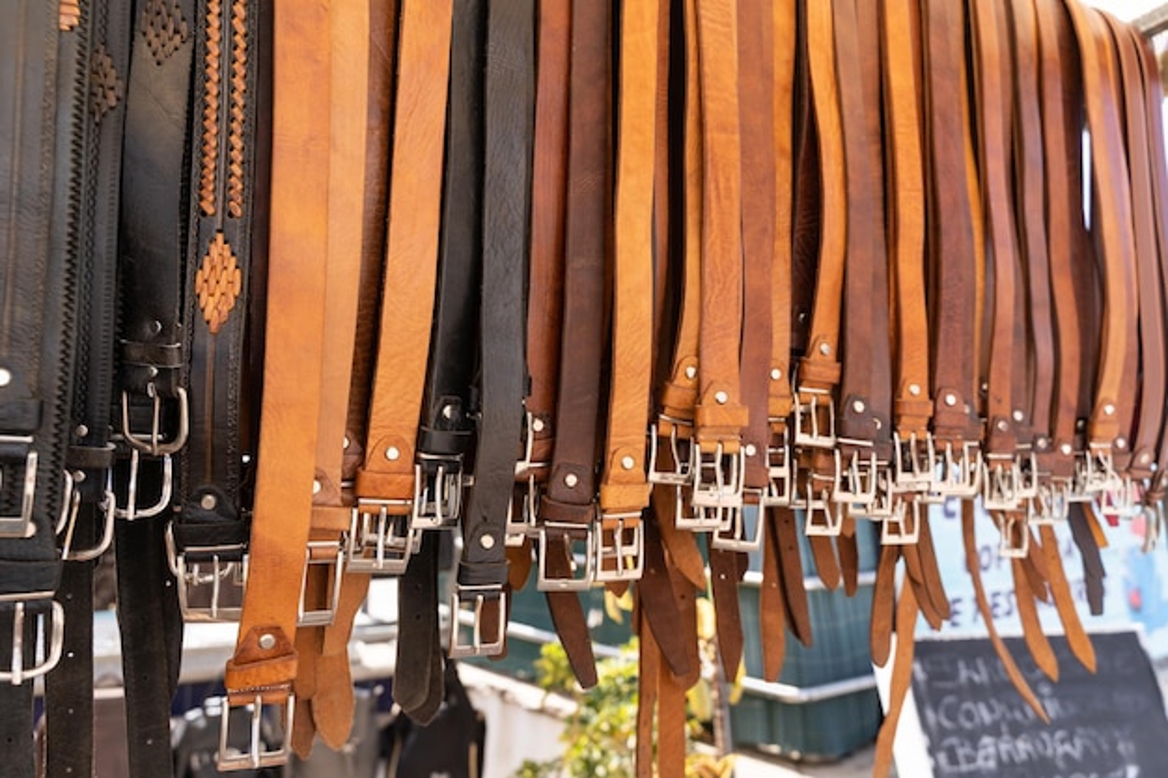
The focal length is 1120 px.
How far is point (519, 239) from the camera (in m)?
0.68
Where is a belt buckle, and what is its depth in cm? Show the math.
Location: (208, 579)
Edges: (166, 527), (237, 620)
Span in the image = √((237 - 166)² + (620 - 527)²) = 117 px
Actual span ≈ 6.3 cm
Distance = focal length × actual span / span in the image = 1120 × 6.3 / 117 = 60.3 cm
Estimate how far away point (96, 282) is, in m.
0.58
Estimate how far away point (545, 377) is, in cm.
70.1
